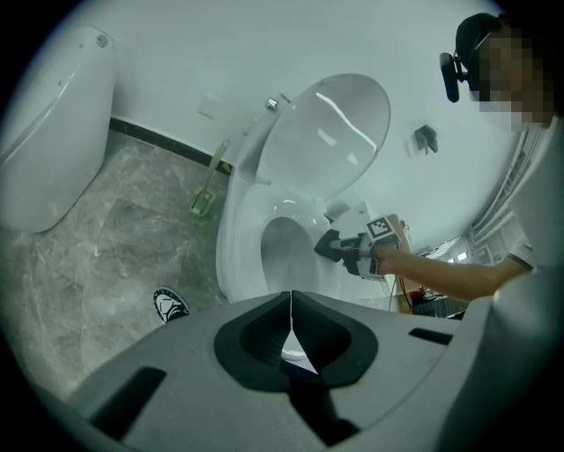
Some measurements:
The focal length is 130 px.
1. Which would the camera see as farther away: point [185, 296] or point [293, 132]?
point [185, 296]
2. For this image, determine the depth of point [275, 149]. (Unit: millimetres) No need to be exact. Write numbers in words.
three hundred thirty-eight millimetres
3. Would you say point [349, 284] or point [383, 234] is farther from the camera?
point [349, 284]
